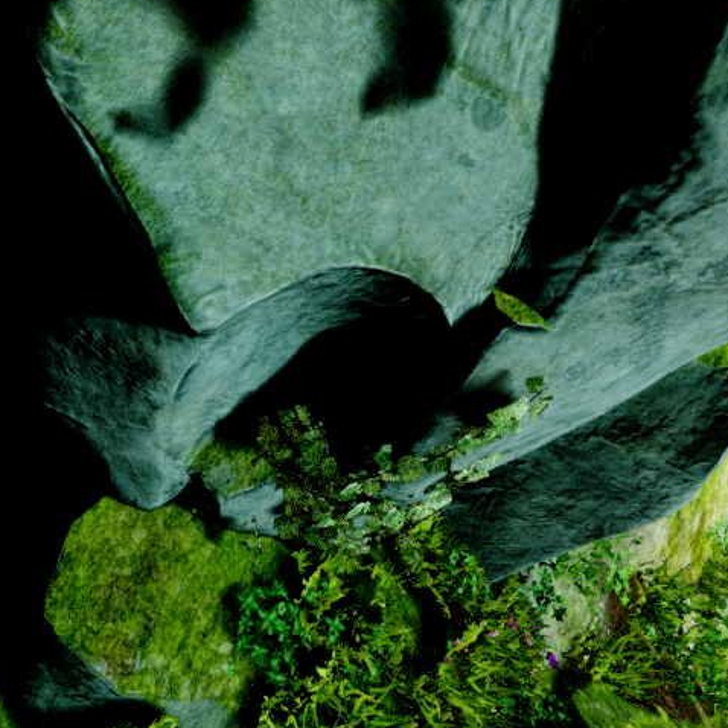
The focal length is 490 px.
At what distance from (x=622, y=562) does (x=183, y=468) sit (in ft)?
16.1

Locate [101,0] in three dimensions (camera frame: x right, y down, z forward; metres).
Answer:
(-0.76, -1.05, 1.34)

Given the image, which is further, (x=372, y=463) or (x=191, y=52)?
(x=372, y=463)

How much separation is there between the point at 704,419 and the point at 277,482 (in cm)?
297

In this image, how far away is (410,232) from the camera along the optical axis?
2.05 metres

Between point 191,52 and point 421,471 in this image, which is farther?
point 421,471

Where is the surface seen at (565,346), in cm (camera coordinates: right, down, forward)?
(102, -10, 252)

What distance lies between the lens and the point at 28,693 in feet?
9.47

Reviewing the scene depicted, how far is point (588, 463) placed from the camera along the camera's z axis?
3.81 meters

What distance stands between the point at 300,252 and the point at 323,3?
832 mm

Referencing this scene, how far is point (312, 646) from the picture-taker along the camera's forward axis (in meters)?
3.26

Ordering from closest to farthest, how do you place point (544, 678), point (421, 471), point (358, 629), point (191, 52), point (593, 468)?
point (191, 52), point (421, 471), point (358, 629), point (593, 468), point (544, 678)

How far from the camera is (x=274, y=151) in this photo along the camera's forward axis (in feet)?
5.57

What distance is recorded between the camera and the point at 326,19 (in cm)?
155

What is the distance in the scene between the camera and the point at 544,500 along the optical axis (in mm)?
4056

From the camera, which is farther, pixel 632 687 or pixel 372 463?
pixel 632 687

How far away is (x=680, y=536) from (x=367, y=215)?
6028 millimetres

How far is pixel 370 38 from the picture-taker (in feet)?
5.35

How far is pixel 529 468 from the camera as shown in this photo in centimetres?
395

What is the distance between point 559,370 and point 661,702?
473 cm

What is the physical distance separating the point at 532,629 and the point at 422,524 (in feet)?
5.57

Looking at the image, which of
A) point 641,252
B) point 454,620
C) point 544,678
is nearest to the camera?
point 641,252

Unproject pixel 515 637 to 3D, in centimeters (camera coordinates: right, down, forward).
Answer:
(134, 242, 450)
